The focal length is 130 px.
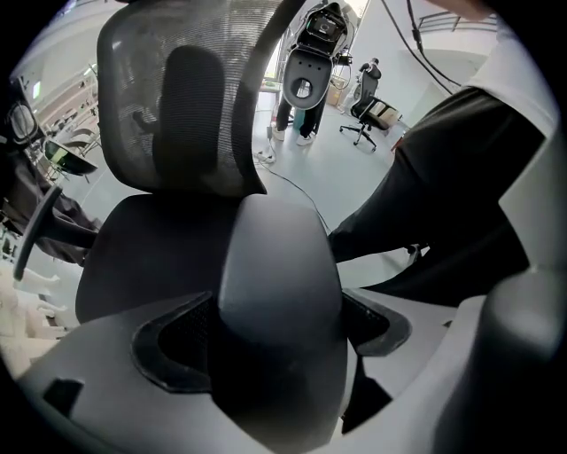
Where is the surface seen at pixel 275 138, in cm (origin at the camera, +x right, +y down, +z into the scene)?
(-6.0, -89.3, 119.6)

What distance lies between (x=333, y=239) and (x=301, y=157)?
0.915 meters

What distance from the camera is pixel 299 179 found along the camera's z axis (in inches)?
40.42

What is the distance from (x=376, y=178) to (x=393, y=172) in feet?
4.191

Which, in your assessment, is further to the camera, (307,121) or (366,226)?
(307,121)

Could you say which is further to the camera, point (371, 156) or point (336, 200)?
point (371, 156)

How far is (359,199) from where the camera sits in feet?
3.463

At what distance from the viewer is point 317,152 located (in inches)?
47.95

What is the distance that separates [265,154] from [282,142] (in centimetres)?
31.5

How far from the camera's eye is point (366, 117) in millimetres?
1138

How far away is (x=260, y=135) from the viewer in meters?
1.199

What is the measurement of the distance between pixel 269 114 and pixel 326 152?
0.929 m

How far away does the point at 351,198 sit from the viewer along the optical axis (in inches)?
41.17

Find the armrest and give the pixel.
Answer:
(37, 224)

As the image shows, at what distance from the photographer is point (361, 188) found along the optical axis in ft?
3.681

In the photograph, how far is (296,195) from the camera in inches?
37.80

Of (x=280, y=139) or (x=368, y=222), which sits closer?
(x=368, y=222)

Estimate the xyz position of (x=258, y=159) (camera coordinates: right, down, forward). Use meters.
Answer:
(-0.190, -0.572, 1.035)
